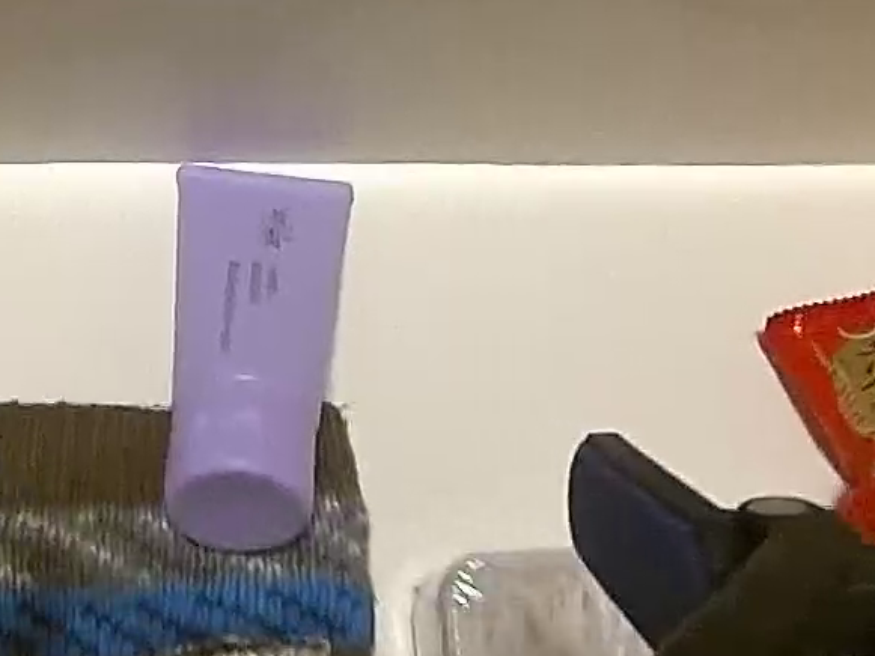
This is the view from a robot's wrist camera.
To set a sponge in the opposite half of the image from the purple tube, should the robot put it in the right or left half?

Right

Mirror this picture across its vertical midline: is the purple tube now left or right of centre?

Right

